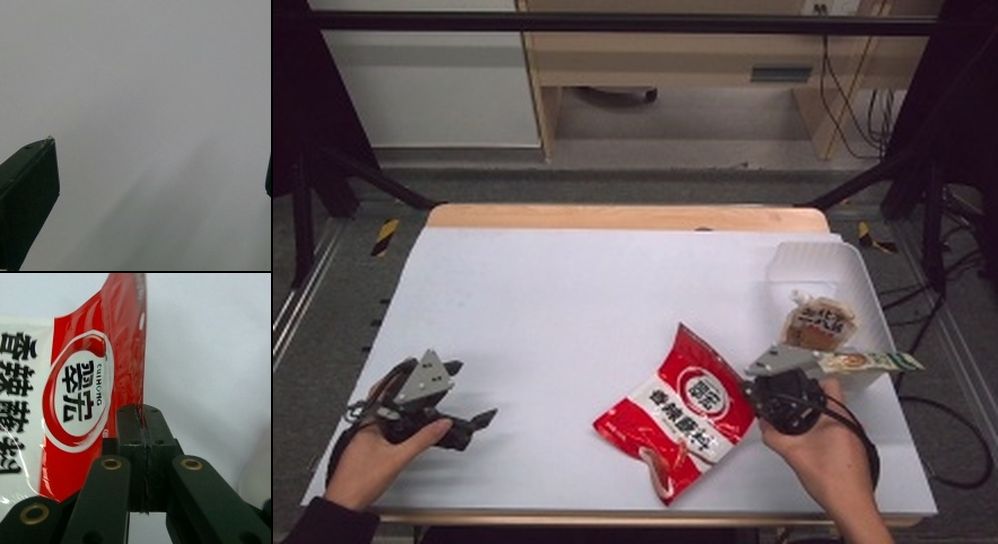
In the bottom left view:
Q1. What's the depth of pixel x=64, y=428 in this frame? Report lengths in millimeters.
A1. 162

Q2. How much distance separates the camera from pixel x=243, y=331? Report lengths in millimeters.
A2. 241

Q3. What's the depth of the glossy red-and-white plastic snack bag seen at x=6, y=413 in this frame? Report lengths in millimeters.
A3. 156

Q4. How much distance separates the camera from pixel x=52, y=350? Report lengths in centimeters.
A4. 18.3

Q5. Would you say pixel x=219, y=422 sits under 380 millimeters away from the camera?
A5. yes

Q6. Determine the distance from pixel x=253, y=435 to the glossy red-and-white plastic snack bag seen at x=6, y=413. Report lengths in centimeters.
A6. 18.2

